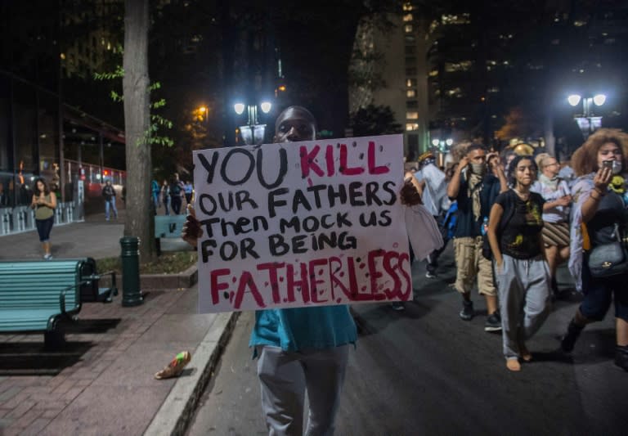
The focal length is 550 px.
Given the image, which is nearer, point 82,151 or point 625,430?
point 625,430

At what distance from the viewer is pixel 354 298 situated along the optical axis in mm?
2801

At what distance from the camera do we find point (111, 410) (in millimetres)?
4137

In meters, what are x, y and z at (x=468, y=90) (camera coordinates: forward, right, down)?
(77.12, 21.59, -17.77)

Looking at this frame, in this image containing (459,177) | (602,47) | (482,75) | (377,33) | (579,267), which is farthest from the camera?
(602,47)

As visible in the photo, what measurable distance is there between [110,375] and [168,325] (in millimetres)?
1815

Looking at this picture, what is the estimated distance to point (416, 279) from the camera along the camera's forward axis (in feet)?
32.8

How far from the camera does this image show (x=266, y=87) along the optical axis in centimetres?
1903

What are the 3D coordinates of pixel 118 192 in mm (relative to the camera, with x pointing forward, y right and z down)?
(37125, -13080, -1700)

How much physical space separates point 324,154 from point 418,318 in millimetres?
4904

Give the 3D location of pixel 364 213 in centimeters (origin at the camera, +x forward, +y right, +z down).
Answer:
(282, 26, -2)

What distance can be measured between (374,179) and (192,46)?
34.0m

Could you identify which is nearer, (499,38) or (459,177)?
(459,177)

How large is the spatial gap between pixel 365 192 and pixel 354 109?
41230 millimetres

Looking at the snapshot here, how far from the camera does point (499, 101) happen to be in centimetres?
6116

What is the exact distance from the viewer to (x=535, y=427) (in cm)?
391

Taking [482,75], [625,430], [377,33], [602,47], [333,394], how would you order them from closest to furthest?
[333,394] < [625,430] < [377,33] < [482,75] < [602,47]

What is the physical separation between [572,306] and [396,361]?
3486mm

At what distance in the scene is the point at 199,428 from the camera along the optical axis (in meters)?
4.11

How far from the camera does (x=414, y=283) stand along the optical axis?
9609 mm

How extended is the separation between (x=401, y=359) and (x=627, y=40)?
57669 millimetres

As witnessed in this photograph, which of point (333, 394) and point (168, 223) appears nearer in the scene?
point (333, 394)

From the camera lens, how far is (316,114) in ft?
90.8
